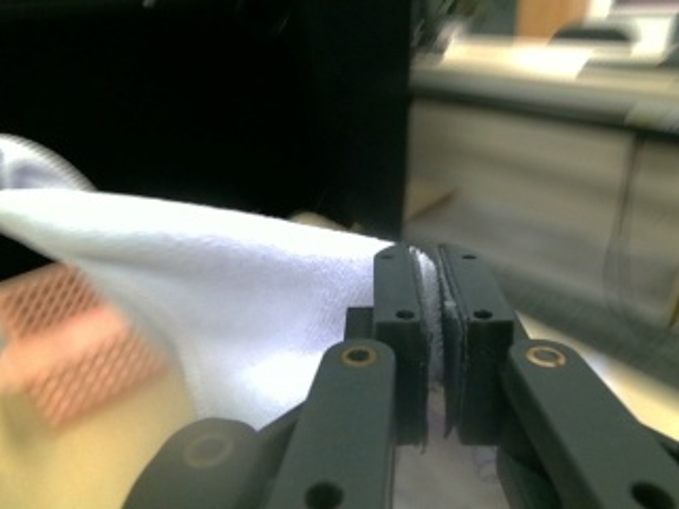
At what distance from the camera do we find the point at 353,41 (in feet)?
4.320

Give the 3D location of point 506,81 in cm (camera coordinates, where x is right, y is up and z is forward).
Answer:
(47.7, 49.4, 127.2)

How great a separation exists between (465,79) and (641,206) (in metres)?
0.653

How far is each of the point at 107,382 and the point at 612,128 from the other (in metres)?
1.135

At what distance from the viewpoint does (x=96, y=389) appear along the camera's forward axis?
1.706 ft

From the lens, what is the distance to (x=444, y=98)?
1369mm

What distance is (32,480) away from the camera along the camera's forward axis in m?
0.471

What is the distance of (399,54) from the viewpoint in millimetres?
1346

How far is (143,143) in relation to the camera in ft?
4.388

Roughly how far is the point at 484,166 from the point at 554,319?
595 mm

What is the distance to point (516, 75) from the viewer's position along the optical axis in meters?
1.309

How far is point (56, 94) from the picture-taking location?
3.901 feet

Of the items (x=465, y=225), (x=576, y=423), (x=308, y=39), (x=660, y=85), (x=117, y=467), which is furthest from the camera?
(x=465, y=225)

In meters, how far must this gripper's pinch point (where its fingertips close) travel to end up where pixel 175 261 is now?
0.072

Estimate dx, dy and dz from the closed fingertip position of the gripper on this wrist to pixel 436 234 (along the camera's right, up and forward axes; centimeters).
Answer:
(41.6, 9.6, 192.1)

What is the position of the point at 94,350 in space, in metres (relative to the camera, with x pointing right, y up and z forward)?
(-0.251, -0.100, 0.501)

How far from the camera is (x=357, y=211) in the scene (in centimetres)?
159.6

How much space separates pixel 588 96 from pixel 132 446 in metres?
1.193

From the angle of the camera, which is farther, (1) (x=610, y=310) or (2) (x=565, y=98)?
(1) (x=610, y=310)

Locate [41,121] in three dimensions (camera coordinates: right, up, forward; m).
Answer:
(-0.722, 0.324, 1.193)

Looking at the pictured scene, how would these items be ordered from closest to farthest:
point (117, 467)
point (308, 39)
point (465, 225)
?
point (117, 467) < point (308, 39) < point (465, 225)

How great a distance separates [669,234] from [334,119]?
1067 mm

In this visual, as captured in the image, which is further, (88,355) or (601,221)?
(601,221)

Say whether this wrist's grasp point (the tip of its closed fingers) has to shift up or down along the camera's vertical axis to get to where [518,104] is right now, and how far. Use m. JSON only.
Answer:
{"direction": "up", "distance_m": 0.412}

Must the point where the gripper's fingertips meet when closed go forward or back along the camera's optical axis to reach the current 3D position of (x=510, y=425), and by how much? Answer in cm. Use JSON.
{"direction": "back", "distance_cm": 3.9}

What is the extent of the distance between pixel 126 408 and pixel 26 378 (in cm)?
10.3

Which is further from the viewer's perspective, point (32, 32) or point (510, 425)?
point (32, 32)
